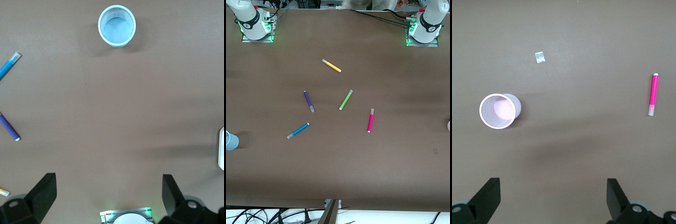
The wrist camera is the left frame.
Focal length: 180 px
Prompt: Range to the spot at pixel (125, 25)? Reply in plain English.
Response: The depth is 505mm.

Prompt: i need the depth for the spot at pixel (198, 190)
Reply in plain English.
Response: I'd estimate 653mm.

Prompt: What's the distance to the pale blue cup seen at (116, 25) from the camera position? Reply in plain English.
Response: Somewhere near 508mm.

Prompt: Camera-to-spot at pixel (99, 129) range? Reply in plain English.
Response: I'd estimate 606mm.

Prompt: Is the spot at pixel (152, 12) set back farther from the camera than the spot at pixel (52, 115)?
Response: No.

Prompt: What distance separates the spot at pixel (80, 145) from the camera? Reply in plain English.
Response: Around 625mm.

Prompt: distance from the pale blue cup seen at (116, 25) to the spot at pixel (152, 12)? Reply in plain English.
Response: Around 110mm, point to point.

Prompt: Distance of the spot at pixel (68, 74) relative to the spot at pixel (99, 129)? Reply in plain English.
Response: Roughly 199mm in a straight line.

